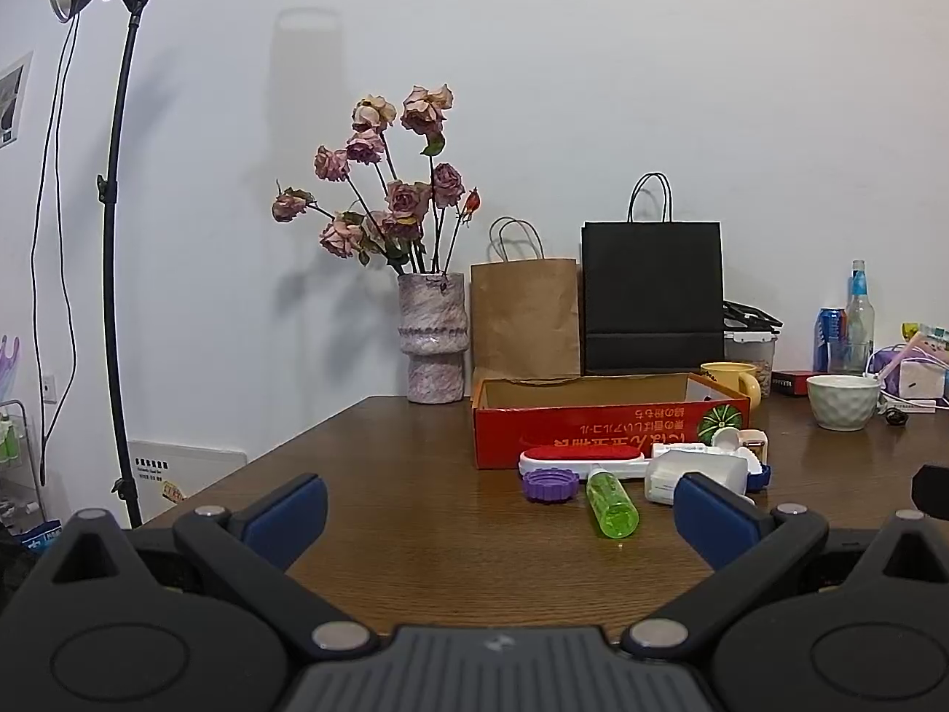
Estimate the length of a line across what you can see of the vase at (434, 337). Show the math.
Actual size ≈ 12.5 cm
Edges: (401, 339), (468, 337)
Size in pixels = √((468 − 401)² + (339 − 337)²) = 67 px
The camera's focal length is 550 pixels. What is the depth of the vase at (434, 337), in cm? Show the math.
Depth = focal length × actual size / size in pixels = 550 × 12.5 / 67 = 102.6 cm
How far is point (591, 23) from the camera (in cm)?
99.7
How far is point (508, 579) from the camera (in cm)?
35.2
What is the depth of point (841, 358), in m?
0.93
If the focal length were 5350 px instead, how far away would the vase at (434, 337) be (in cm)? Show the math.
Depth = focal length × actual size / size in pixels = 5350 × 12.5 / 67 = 998.1 cm
